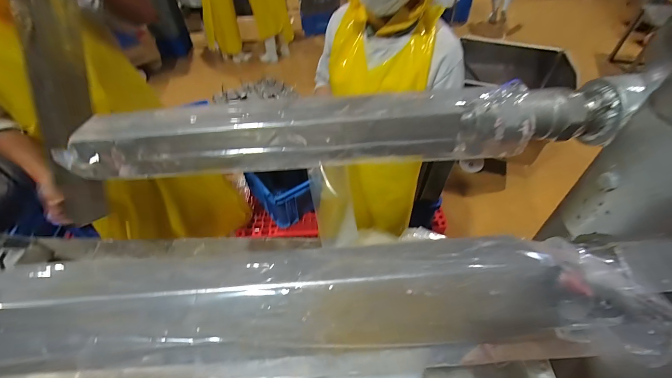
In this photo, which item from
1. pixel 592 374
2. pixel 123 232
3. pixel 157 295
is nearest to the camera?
pixel 157 295

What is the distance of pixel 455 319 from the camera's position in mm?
263

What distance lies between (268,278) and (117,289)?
0.139m

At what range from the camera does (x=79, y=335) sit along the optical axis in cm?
26.5

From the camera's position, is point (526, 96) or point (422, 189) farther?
point (422, 189)

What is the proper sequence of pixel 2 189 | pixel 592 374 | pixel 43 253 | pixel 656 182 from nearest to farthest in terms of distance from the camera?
pixel 656 182
pixel 592 374
pixel 43 253
pixel 2 189

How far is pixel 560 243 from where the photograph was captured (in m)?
0.298

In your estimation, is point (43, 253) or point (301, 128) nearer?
point (301, 128)

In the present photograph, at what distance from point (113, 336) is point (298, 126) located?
0.324m

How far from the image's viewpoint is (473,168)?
2116 millimetres

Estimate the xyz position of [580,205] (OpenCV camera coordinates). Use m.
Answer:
(0.380, 0.025, 0.456)

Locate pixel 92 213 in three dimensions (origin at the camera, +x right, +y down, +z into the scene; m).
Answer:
(-0.736, 0.075, 0.887)

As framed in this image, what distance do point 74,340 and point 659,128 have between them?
0.649 metres

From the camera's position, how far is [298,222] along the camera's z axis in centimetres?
168.5

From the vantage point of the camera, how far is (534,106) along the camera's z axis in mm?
444

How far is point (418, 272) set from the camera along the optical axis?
10.35 inches

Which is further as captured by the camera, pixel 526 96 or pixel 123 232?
pixel 123 232

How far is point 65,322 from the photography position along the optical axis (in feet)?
0.867

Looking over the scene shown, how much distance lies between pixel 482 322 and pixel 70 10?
106.3 centimetres

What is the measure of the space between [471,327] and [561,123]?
373 millimetres

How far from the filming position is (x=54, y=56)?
0.721 meters

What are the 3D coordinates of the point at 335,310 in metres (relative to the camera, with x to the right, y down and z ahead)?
(-0.001, 0.107, 0.259)

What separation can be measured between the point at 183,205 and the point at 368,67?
104.1cm
